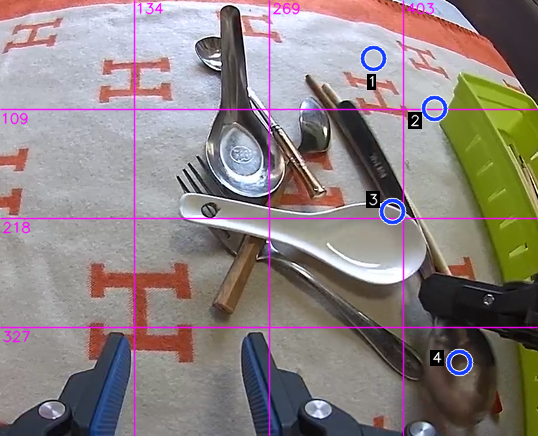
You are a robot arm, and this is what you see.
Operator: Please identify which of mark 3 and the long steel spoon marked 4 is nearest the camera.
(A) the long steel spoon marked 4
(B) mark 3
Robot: A
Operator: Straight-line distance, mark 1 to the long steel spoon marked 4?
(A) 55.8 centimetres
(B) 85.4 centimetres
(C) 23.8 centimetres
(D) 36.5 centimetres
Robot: C
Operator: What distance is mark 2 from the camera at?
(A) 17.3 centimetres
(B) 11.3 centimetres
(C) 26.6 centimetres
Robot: C
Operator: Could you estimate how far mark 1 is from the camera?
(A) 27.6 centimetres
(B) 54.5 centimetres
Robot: A
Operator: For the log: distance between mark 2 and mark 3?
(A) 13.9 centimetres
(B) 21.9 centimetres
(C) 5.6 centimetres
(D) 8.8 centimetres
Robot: A
